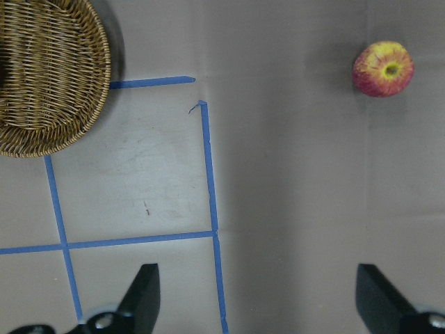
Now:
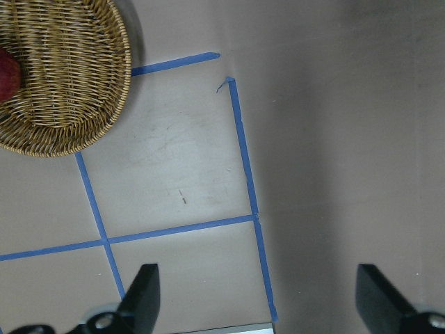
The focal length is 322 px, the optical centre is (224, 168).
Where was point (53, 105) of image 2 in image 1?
[28, 107]
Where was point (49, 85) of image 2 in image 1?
[26, 88]
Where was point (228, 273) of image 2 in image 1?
[183, 287]
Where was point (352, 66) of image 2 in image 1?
[313, 103]
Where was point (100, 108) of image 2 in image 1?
[75, 115]
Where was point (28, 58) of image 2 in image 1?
[10, 60]
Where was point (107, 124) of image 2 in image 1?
[80, 131]
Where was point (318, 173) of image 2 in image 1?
[276, 197]
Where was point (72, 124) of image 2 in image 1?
[45, 128]
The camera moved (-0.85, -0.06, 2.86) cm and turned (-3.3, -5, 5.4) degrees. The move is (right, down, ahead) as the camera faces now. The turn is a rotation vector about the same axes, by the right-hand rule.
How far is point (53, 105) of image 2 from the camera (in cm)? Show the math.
Match in image 1: (28, 107)
Lens distortion: small
Corrected for the turn = (28, 107) rotated by (3.3, 5, -5.4) degrees = (57, 108)
Parallax in x = 57 − 53 = 4 px, too small to triangulate
Estimated depth ≈ 43.8 cm
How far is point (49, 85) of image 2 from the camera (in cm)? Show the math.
Match in image 1: (26, 88)
Lens distortion: small
Corrected for the turn = (26, 88) rotated by (3.3, 5, -5.4) degrees = (53, 90)
Parallax in y = 90 − 85 = 5 px, too small to triangulate
Estimated depth ≈ 43.1 cm
